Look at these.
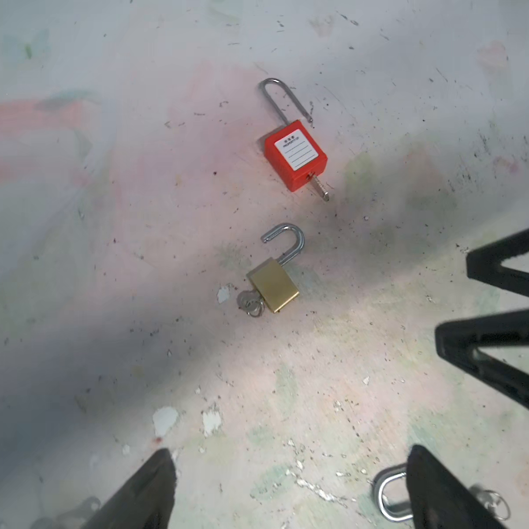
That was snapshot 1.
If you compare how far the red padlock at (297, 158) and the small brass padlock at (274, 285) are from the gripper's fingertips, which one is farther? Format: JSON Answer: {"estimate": "red padlock"}
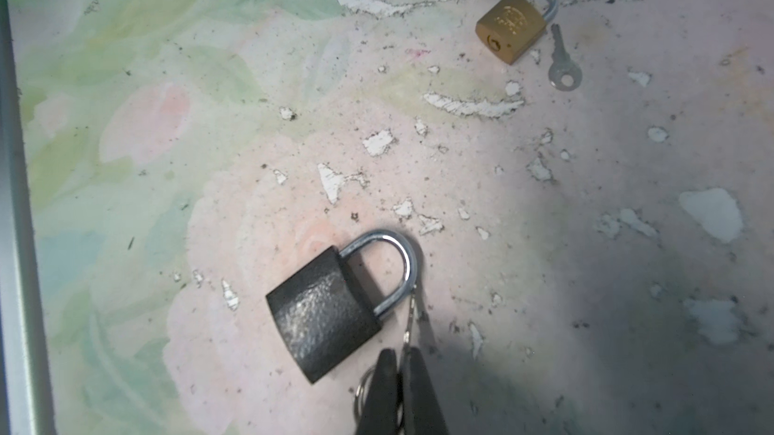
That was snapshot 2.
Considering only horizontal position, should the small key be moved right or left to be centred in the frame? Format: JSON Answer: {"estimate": "left"}
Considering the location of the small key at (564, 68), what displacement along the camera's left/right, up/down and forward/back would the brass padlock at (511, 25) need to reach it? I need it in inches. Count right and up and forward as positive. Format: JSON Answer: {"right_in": 0.9, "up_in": -0.6, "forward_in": 0.2}
